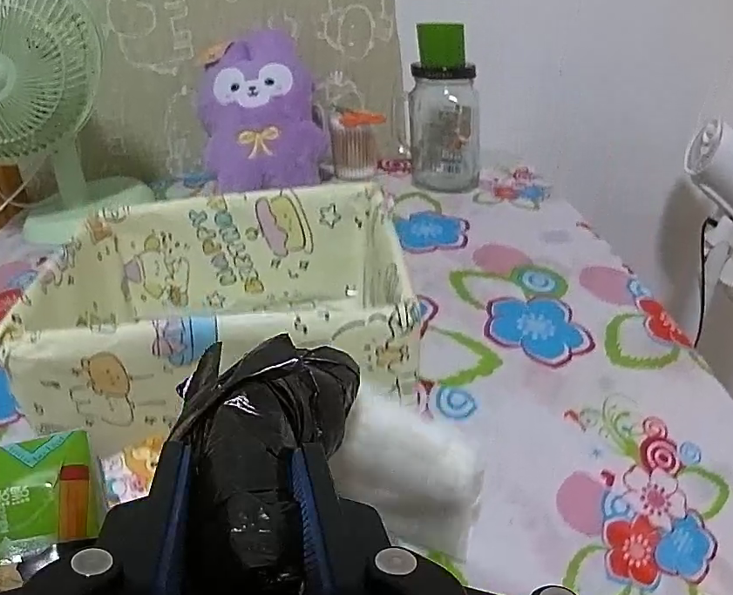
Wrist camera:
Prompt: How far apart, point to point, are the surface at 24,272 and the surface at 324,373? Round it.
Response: 0.48 m

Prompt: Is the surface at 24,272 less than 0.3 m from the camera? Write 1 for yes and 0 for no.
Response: 0

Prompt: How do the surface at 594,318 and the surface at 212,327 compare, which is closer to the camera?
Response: the surface at 212,327

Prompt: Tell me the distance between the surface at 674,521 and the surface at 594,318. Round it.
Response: 0.18 m

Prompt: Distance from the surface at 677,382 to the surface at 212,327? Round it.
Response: 0.30 m

